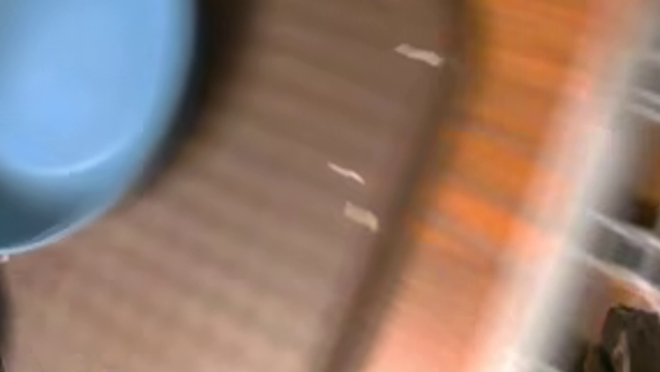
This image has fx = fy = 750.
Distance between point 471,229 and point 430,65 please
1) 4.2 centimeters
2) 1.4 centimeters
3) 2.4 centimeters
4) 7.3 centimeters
4
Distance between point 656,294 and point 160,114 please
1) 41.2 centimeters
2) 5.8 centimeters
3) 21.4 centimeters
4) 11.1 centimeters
3
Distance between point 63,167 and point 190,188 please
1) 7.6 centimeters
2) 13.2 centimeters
1
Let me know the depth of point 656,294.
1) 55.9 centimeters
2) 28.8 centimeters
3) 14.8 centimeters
2
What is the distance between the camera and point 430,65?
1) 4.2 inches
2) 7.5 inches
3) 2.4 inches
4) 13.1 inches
4
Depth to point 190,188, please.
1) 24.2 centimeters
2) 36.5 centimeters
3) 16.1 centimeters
2
